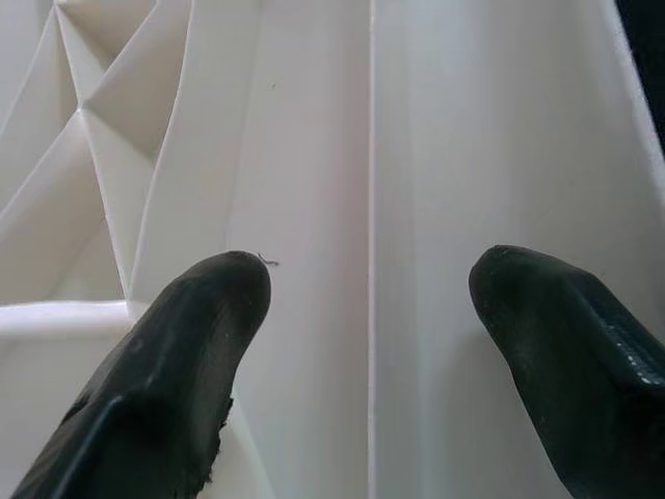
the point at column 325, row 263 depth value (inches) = 5.2
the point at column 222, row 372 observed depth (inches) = 2.9
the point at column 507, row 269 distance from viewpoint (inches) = 3.3
